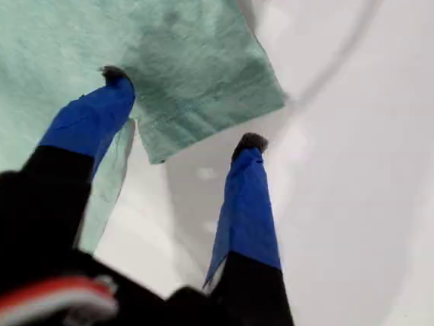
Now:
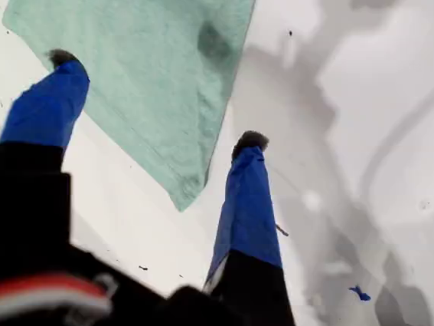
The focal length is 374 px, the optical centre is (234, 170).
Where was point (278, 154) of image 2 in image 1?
[119, 215]
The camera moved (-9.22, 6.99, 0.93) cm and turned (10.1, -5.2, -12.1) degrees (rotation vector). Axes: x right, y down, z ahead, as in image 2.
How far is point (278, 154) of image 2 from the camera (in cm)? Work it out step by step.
In image 1: (119, 215)
Lens distortion: small
Corrected for the turn = (119, 215) rotated by (-10.1, 5.2, 12.1) degrees = (138, 259)
Disparity in x = 138 - 278 = -140 px
Pixels from centre = 138 - 234 = -96 px
Depth = (focal length * move right - pixels from centre * move ahead) / disparity = (374 * (-9.22) - (-96) * 0.93) / (-140) = (-3448.28 - (-89.28)) / (-140) = -3359 / (-140) = 24.0 cm
